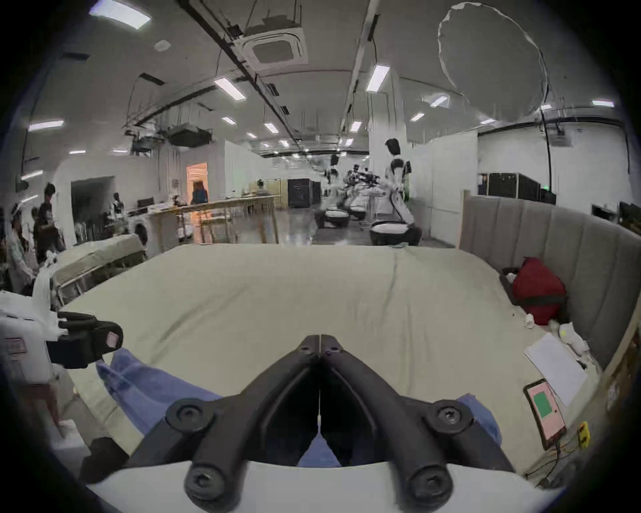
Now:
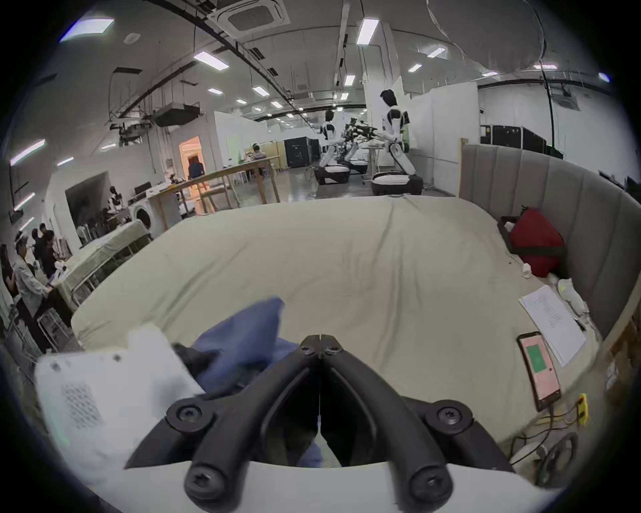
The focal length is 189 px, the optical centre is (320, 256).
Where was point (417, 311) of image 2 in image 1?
[428, 367]
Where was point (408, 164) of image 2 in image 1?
[407, 213]
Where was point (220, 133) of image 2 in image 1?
[228, 164]
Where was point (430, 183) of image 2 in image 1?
[427, 233]
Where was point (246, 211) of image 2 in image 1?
[246, 248]
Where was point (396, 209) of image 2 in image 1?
[399, 260]
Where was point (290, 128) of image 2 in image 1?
[294, 168]
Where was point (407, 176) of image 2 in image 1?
[405, 225]
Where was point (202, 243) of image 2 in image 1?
[200, 275]
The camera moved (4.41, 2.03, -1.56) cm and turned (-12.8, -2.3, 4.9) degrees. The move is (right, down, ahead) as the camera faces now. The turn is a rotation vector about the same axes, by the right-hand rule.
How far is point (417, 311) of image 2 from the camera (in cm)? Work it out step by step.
In image 1: (428, 367)
Lens distortion: too large to triangulate
Estimated depth ≈ 32.5 cm
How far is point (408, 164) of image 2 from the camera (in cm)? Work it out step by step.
In image 1: (407, 213)
Lens distortion: too large to triangulate
Estimated depth ≈ 213.9 cm
